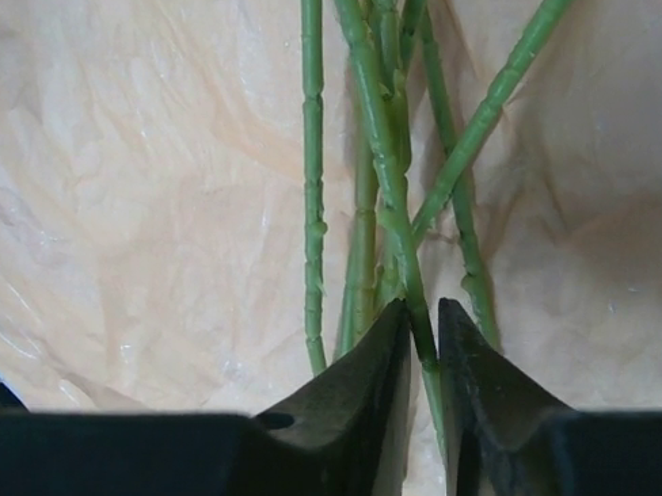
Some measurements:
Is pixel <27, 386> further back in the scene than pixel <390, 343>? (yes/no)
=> yes
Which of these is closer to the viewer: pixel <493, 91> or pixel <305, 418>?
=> In this photo, of pixel <493, 91> and pixel <305, 418>, the one closer to the camera is pixel <305, 418>.
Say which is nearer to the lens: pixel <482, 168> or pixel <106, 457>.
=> Comparing pixel <482, 168> with pixel <106, 457>, the nearer to the camera is pixel <106, 457>.
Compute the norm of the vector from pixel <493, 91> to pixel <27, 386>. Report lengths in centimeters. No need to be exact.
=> The distance separating pixel <493, 91> and pixel <27, 386> is roughly 30 centimeters.
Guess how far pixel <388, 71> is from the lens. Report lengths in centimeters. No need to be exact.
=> The range from the camera to pixel <388, 71> is 13 centimeters.
